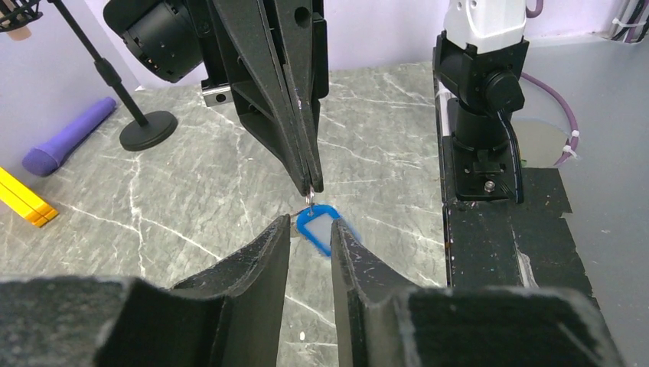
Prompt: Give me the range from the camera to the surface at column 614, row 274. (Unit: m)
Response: 0.29 metres

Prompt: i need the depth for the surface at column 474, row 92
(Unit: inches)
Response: 13 inches

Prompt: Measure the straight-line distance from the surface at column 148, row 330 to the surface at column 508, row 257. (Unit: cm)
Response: 35 centimetres

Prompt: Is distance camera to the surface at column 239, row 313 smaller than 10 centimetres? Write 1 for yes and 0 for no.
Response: 1

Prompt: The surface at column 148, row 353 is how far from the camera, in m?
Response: 0.04 metres

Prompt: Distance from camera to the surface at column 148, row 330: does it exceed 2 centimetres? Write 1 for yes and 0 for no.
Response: 1

